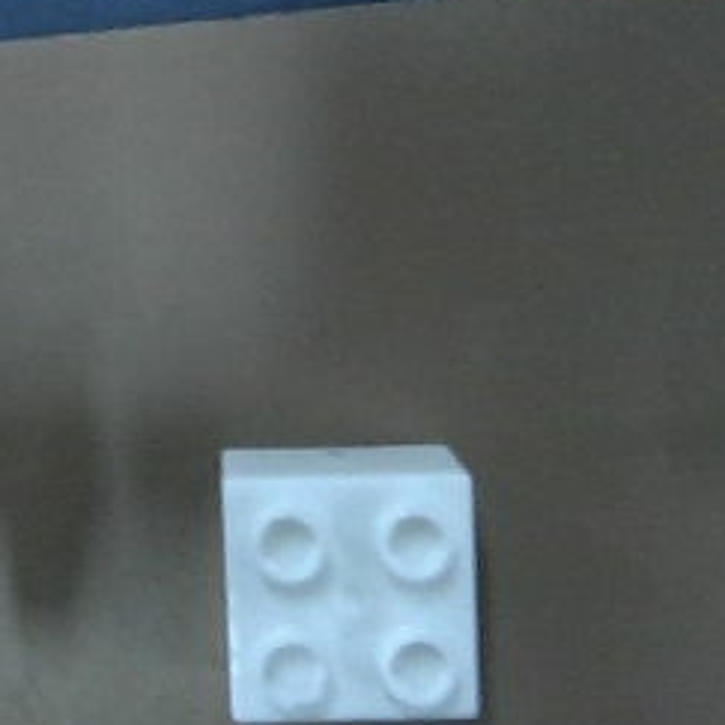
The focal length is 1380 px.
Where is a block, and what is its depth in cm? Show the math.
Location: (347, 541)
Edges: (227, 588), (475, 581)
Size in pixels = √((475 − 227)² + (588 − 581)²) = 248 px
True size ≈ 3.2 cm
Depth = focal length × true size ÷ size in pixels = 1380 × 3.2 ÷ 248 = 17.8 cm
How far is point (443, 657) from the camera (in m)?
0.18
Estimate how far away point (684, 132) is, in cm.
19.0
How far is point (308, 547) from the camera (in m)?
0.18
